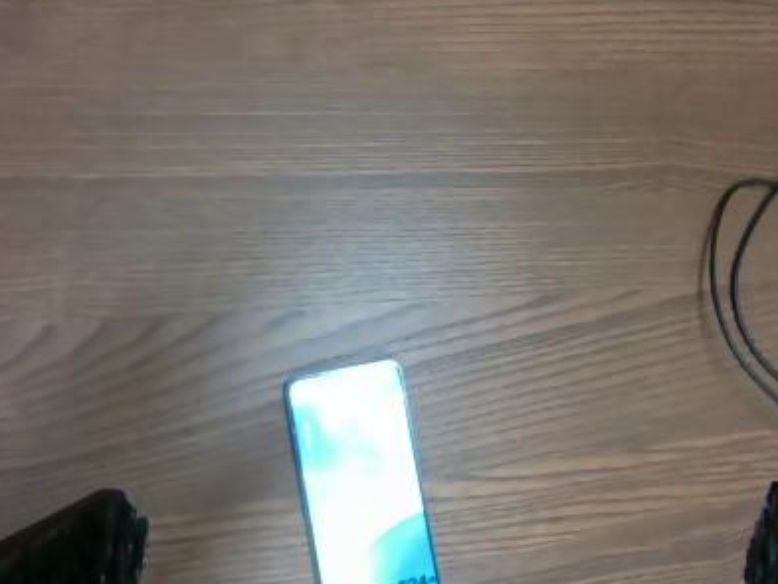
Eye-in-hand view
**In this wrist-cam shot, is the phone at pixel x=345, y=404 right of the fingers? Reply YES or NO.**
NO

